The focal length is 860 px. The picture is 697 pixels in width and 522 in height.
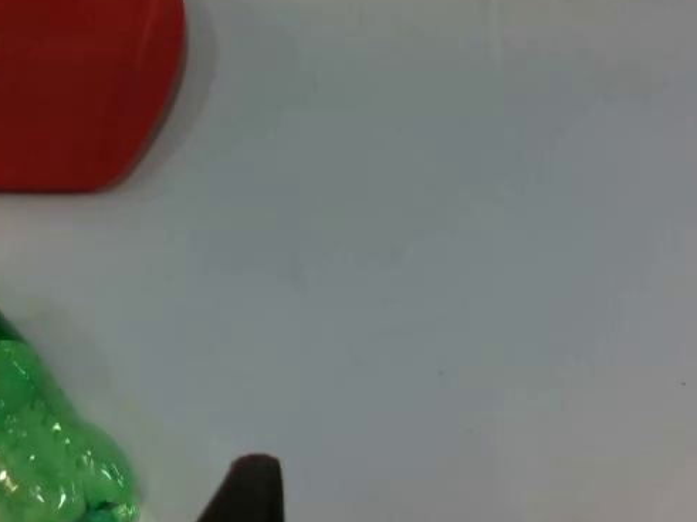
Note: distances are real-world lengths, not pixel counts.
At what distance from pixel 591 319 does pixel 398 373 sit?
0.11m

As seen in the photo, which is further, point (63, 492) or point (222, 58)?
point (222, 58)

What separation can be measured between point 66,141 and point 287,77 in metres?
0.16

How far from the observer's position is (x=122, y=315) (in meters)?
0.48

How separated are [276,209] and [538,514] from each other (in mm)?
239

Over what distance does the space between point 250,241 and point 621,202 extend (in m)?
0.23

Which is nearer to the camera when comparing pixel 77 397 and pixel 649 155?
pixel 77 397

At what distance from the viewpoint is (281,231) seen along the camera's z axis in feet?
1.72

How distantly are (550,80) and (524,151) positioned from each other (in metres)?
0.08

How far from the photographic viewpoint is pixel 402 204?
0.54 m

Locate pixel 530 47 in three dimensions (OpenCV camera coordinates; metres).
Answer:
(0.133, -0.157, 0.647)

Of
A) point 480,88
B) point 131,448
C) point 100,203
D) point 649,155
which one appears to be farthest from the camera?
point 480,88

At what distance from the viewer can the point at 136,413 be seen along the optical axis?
1.444 feet

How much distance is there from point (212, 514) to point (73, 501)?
29.4 centimetres

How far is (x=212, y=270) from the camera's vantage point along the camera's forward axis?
50.3 centimetres

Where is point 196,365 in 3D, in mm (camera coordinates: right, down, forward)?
(-81, 56, 460)

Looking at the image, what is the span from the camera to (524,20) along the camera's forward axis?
0.67 meters

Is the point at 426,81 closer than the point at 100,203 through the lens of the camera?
No

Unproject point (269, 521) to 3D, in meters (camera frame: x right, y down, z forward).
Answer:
(-0.009, 0.028, 0.093)

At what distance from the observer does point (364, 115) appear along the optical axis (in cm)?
59.5

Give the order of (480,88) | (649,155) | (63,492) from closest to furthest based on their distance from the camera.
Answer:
1. (63,492)
2. (649,155)
3. (480,88)

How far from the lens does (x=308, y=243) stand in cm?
51.8

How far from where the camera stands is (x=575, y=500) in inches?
16.31
